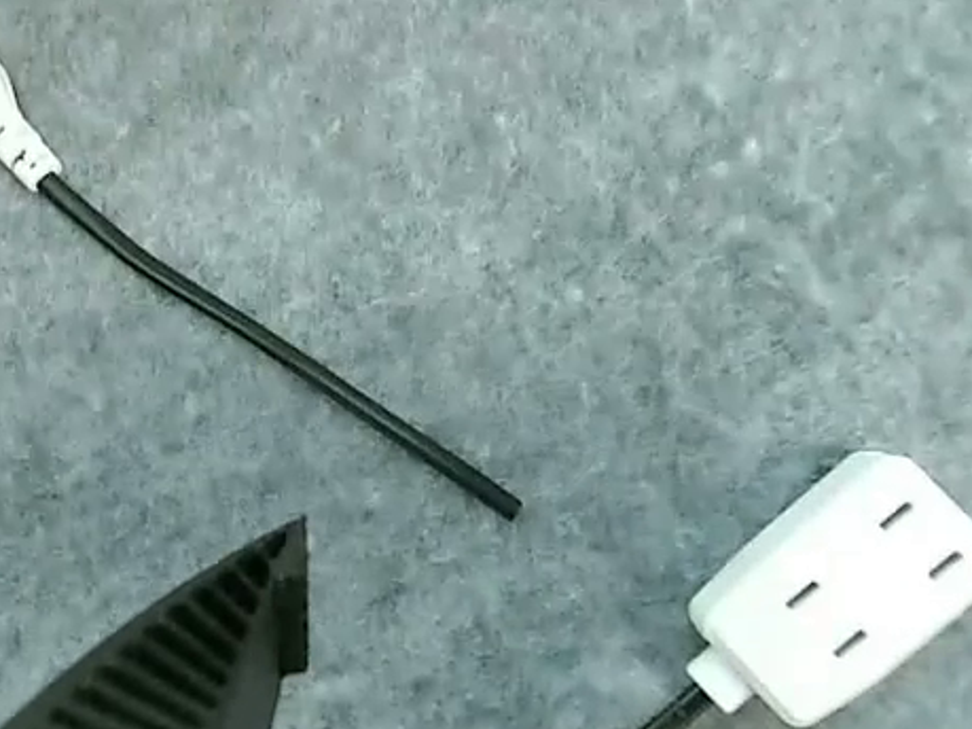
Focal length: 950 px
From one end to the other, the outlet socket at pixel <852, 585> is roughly 56 millimetres.
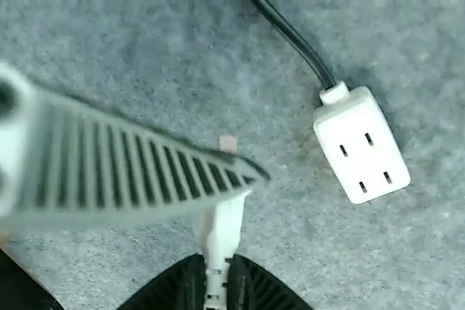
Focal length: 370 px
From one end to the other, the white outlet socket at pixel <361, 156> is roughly 55 millimetres.
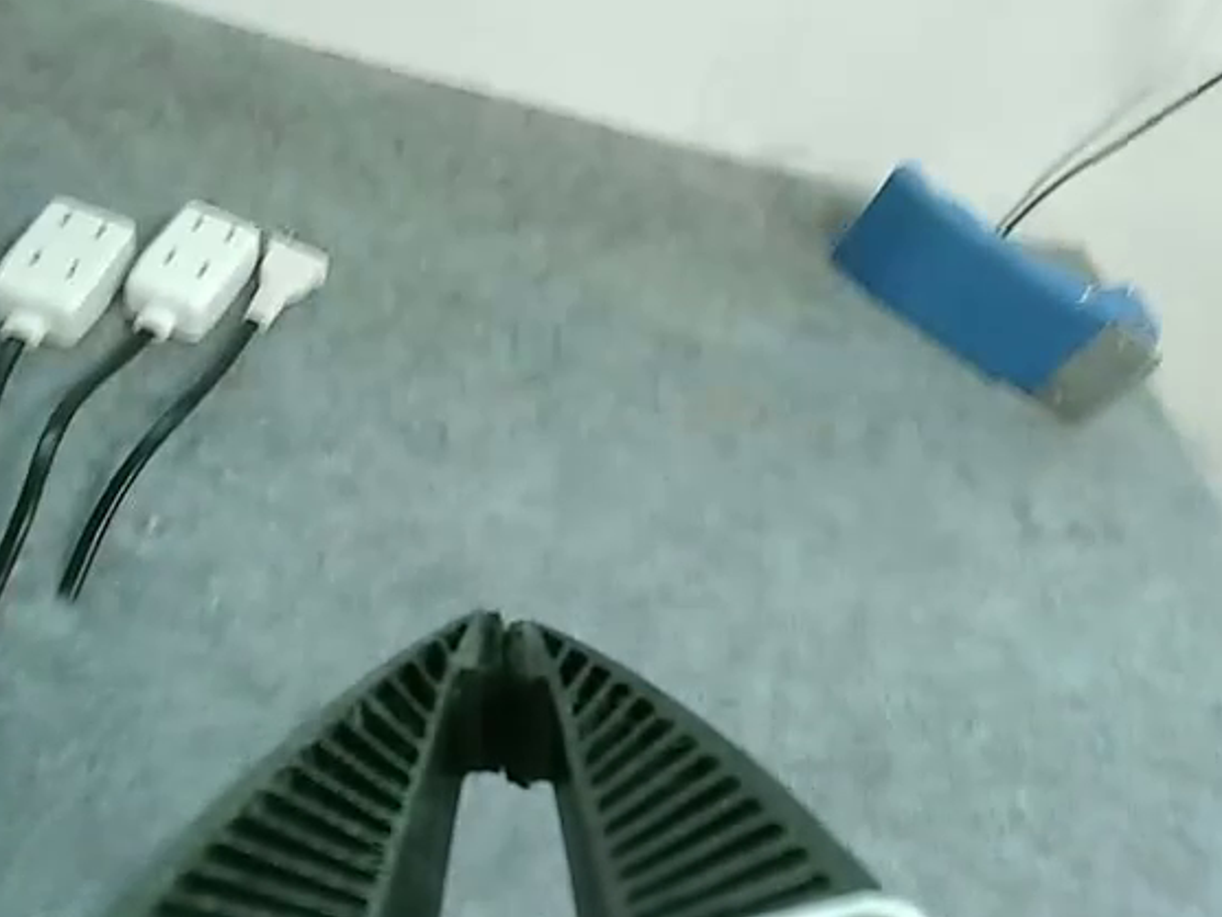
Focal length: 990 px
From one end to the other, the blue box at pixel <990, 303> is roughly 156 millimetres.
